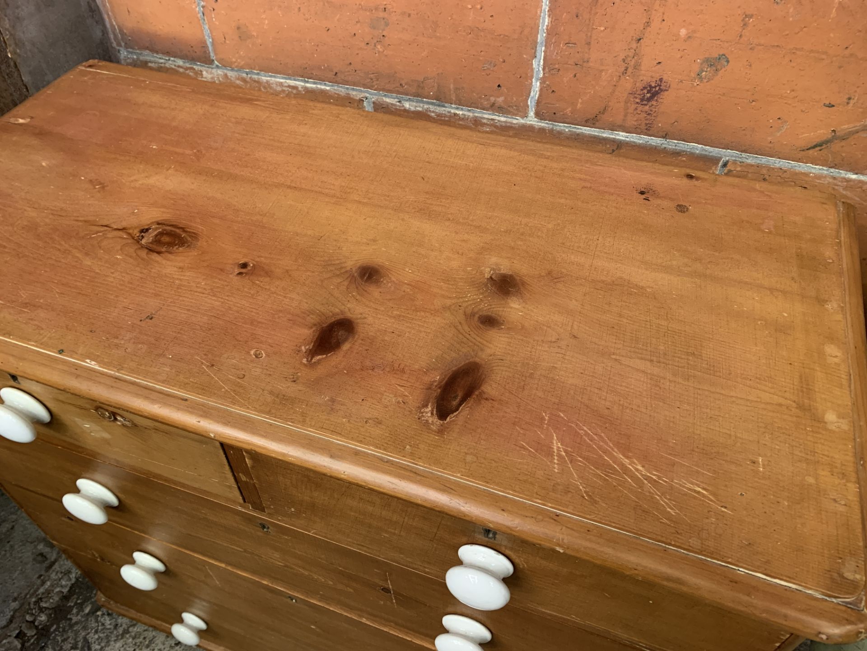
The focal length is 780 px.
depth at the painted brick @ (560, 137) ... 92.7 cm
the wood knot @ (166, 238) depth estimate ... 74.5 cm
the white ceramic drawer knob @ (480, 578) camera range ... 62.6 cm
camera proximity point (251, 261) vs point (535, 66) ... point (251, 261)
